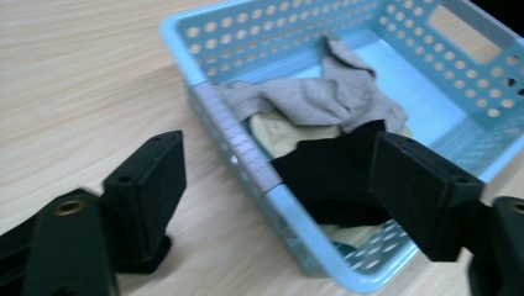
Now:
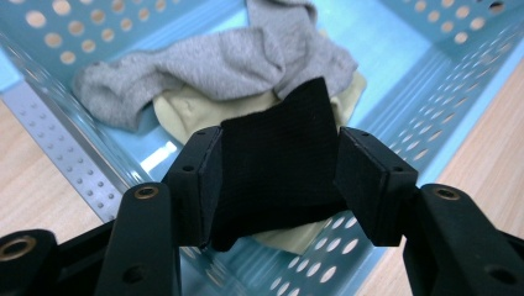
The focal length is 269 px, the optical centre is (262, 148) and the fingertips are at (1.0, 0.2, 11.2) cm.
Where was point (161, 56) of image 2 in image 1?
[260, 86]
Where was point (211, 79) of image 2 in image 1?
[298, 108]
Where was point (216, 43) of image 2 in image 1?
[298, 86]
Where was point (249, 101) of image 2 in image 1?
[320, 130]
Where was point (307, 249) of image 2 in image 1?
[362, 245]
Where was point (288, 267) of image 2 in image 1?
[347, 256]
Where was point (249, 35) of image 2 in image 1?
[323, 83]
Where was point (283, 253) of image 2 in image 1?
[344, 245]
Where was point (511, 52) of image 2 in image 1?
out of view
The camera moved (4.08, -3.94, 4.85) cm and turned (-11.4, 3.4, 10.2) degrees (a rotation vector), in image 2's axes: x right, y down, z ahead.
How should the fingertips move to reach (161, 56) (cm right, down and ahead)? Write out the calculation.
Same point in image 1: (260, 86)
Lens distortion: small
Without the rotation = (260, 86) rotated by (11.4, -3.4, -10.2) degrees = (227, 29)
Parallax in x = 227 - 161 = 66 px
Pixels from centre = 227 - 262 = -35 px
Depth = (focal length · move right - pixels from centre · move ahead) / parallax = (269 · 4.08 - (-35) · 4.85) / 66 = (1097.52 - (-169.75)) / 66 = 1267.27 / 66 = 19.2 cm
Right of the camera = (x - centre x) · depth / focal length = (161 - 262) · 19.2 / 269 = -7.2 cm
Down from the camera = (y - centre y) · depth / focal length = (56 - 148) · 19.2 / 269 = -6.6 cm
From the fingertips = (right, down, depth) - fingertips = (-7.2, -6.6, 19.2) - (1.0, 0.2, 11.2) = (-8.2, -6.8, 8.0) cm
Between the fingers? no
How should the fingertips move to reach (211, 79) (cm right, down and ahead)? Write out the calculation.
Same point in image 1: (298, 108)
Lens distortion: small
Without the rotation = (298, 108) rotated by (11.4, -3.4, -10.2) degrees = (270, 47)
Parallax in x = 270 - 211 = 59 px
Pixels from centre = 270 - 262 = 8 px
Depth = (focal length · move right - pixels from centre · move ahead) / parallax = (269 · 4.08 - 8 · 4.85) / 59 = (1097.52 - 38.8) / 59 = 1058.72 / 59 = 17.9 cm
Right of the camera = (x - centre x) · depth / focal length = (211 - 262) · 17.9 / 269 = -3.4 cm
Down from the camera = (y - centre y) · depth / focal length = (79 - 148) · 17.9 / 269 = -4.6 cm
From the fingertips = (right, down, depth) - fingertips = (-3.4, -4.6, 17.9) - (1.0, 0.2, 11.2) = (-4.4, -4.8, 6.7) cm
Between the fingers? no
